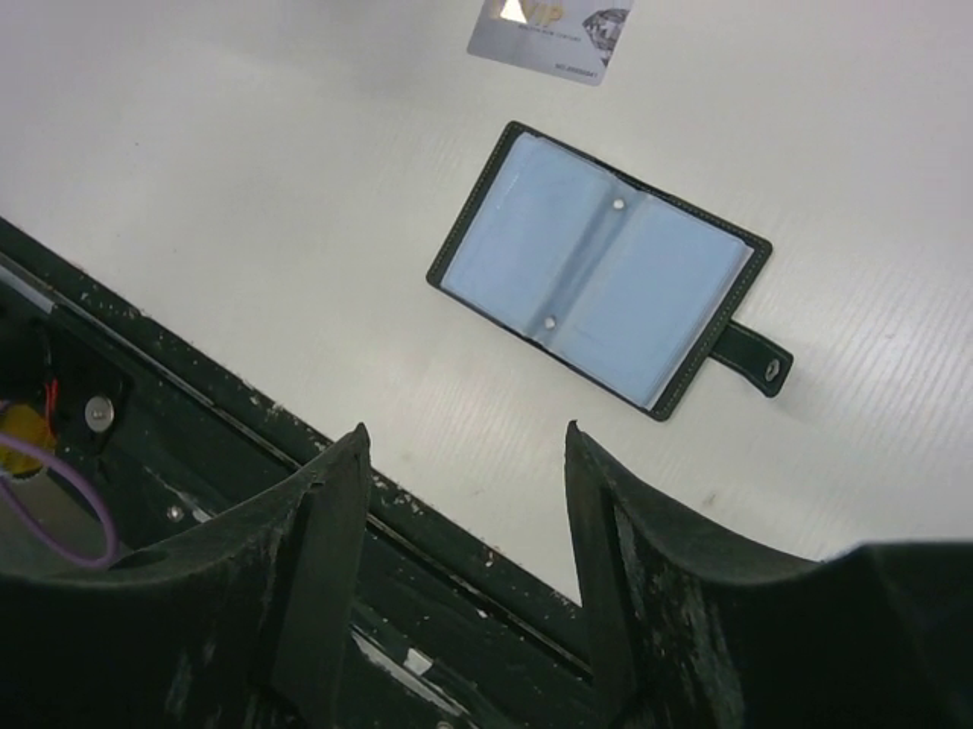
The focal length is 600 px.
**Question:** Does the strap fit in 44 millimeters of space side to side? Write 1 for yes and 0 for no.
**Answer:** 1

**Question:** If I'm looking through this camera, how far away is the holder? Reply in plain English.
**Answer:** Depth: 313 millimeters.

